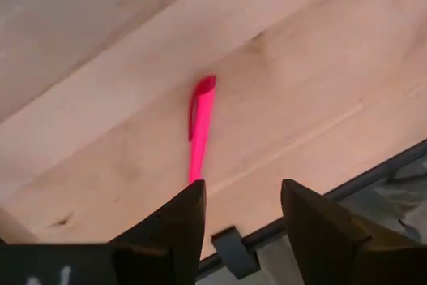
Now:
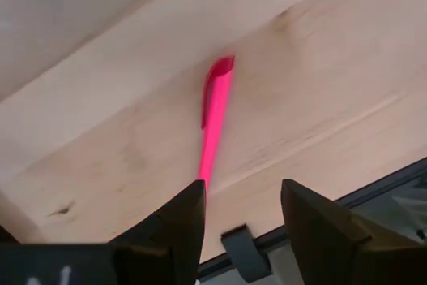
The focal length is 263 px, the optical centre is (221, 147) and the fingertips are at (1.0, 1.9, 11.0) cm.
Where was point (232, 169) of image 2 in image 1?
[218, 176]
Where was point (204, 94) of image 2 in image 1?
[189, 111]
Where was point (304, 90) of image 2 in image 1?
[280, 102]
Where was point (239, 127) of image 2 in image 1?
[223, 137]
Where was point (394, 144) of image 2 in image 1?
[365, 147]
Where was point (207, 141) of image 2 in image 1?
[195, 152]
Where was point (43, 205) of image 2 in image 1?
[42, 217]
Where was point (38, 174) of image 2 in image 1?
[37, 190]
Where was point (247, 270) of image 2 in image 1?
[238, 268]
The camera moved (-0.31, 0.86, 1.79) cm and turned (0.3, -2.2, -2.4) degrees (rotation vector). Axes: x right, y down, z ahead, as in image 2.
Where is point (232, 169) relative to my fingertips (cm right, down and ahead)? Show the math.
Same point in image 1: (218, 176)
Lens distortion: small
Corrected for the turn = (218, 176) rotated by (-0.3, 2.2, 2.4) degrees = (227, 177)
Disparity in y = 177 − 169 = 8 px, too small to triangulate
Estimated depth ≈ 20.5 cm
Right of the camera = (x − centre x) × depth / focal length = (232 − 221) × 20.5 / 263 = 0.9 cm
Down from the camera = (y − centre y) × depth / focal length = (169 − 147) × 20.5 / 263 = 1.7 cm
From the fingertips = (right, down, depth) − fingertips = (0.9, 1.7, 20.5) − (1.0, 1.9, 11.0) = (-0.1, -0.2, 9.5) cm
Between the fingers? no
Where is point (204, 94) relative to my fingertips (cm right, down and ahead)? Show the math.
Same point in image 1: (189, 111)
Lens distortion: small
Corrected for the turn = (189, 111) rotated by (-0.3, 2.2, 2.4) degrees = (201, 111)
Disparity in y = 111 − 94 = 17 px
Pixels from centre = 111 − 147 = -36 px
Depth = (focal length × move down − pixels from centre × move ahead) / disparity = (263 × 0.86 − (-36) × 1.79) / 17 = (226.18 − (-64.44)) / 17 = 290.62 / 17 = 17.1 cm
Right of the camera = (x − centre x) × depth / focal length = (204 − 221) × 17.1 / 263 = -1.1 cm
Down from the camera = (y − centre y) × depth / focal length = (94 − 147) × 17.1 / 263 = -3.4 cm
From the fingertips = (right, down, depth) − fingertips = (-1.1, -3.4, 17.1) − (1.0, 1.9, 11.0) = (-2.1, -5.3, 6.1) cm
Between the fingers? no
